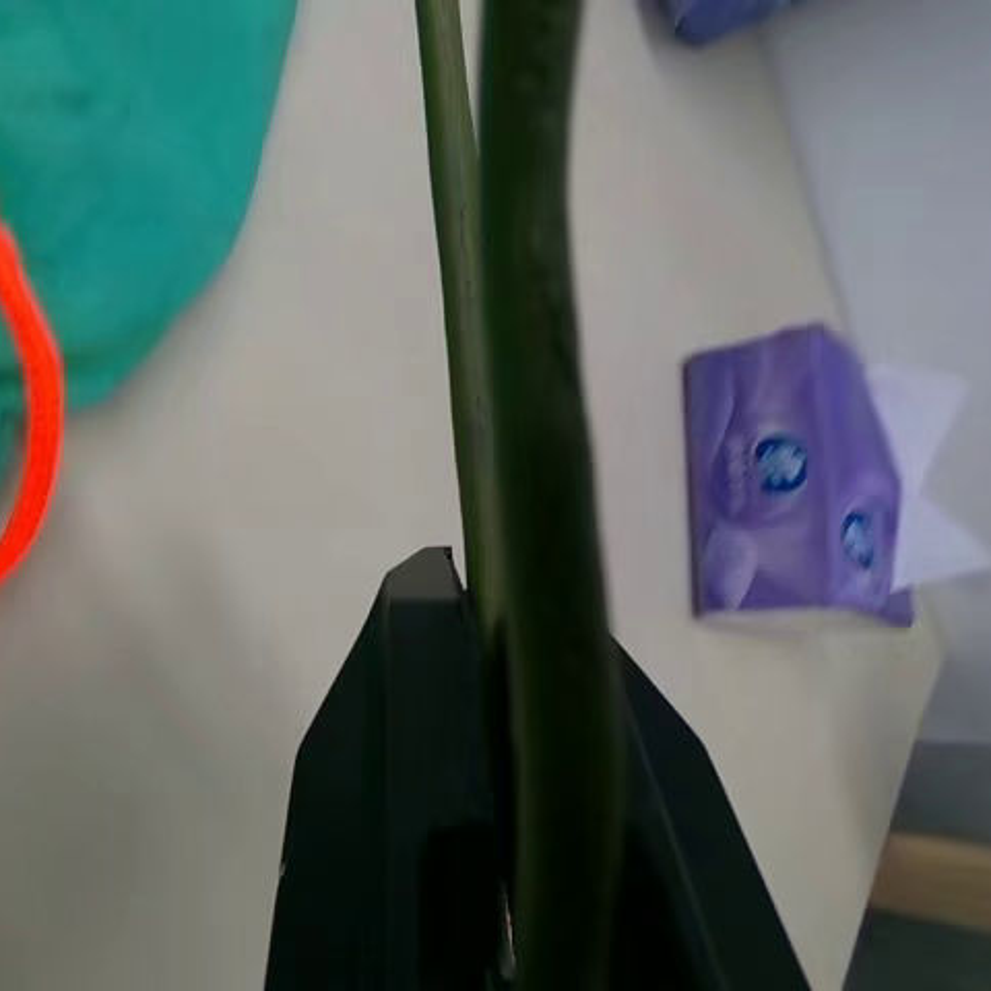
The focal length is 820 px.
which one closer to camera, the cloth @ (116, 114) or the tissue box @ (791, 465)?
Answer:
It's the cloth.
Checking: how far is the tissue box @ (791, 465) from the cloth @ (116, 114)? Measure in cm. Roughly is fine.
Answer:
29 centimetres
